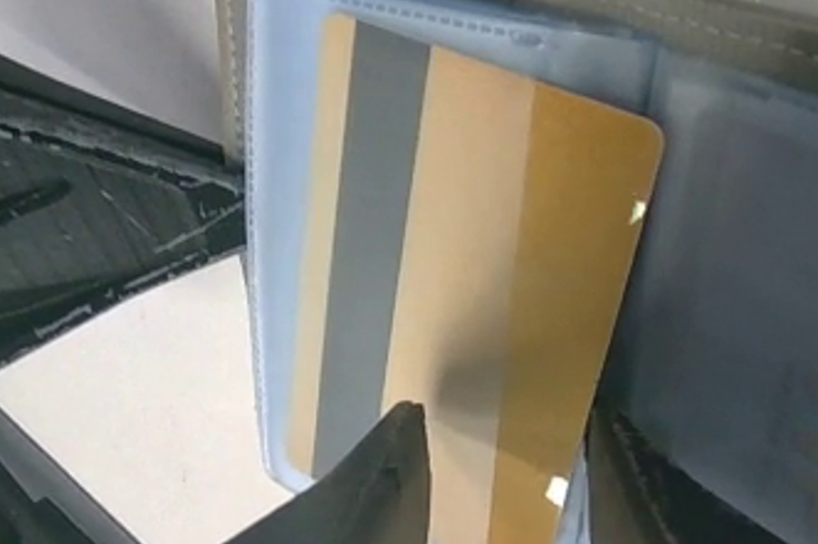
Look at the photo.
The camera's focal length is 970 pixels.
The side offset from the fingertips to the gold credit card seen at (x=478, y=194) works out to 4mm to the left.
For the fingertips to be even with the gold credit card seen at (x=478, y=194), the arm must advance 21mm.
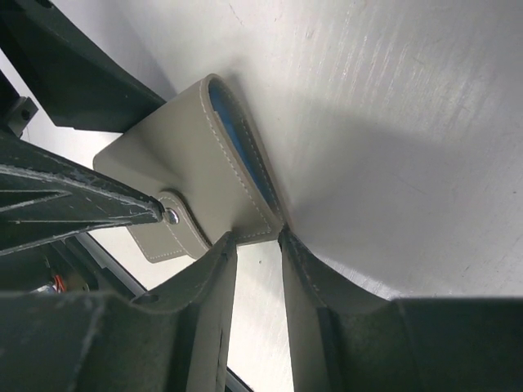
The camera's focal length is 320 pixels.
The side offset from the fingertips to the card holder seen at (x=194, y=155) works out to 28mm to the left.
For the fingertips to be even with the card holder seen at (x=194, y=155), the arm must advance 22mm.
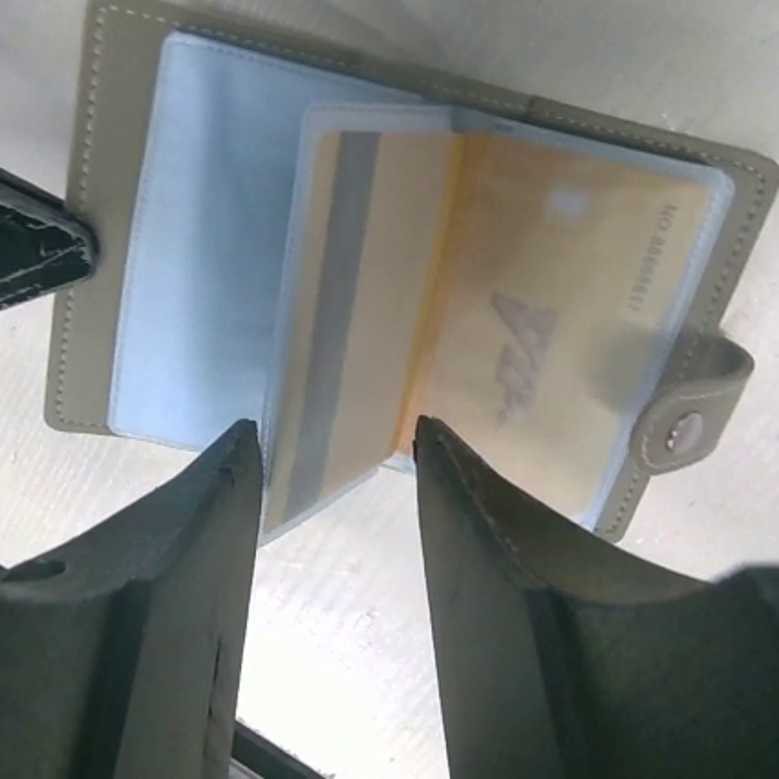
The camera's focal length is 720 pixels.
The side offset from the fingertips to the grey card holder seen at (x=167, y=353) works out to 42mm to the left.
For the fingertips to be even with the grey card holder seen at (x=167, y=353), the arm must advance 32mm.
